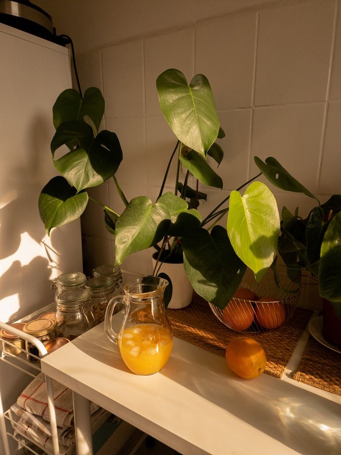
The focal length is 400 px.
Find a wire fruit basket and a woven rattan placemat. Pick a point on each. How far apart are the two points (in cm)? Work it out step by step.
Wire fruit basket: pixel (260, 304), depth ≈ 84.8 cm
Woven rattan placemat: pixel (221, 336), depth ≈ 87.8 cm
Gap in the image plane ≈ 10.8 cm
Depth gap = 87.8 - 84.8 = 3.0 cm
Straight-line distance = sqrt(gap in the image plane^2 + depth gap^2) = sqrt(10.8^2 + 3.0^2) = 11.2 cm
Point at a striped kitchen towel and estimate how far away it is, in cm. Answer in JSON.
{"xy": [41, 403], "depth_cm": 94.2}
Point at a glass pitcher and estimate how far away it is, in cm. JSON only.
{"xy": [142, 325], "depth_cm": 78.7}
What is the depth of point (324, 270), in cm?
63.7
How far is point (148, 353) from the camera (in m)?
0.73
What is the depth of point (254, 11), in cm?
94.8
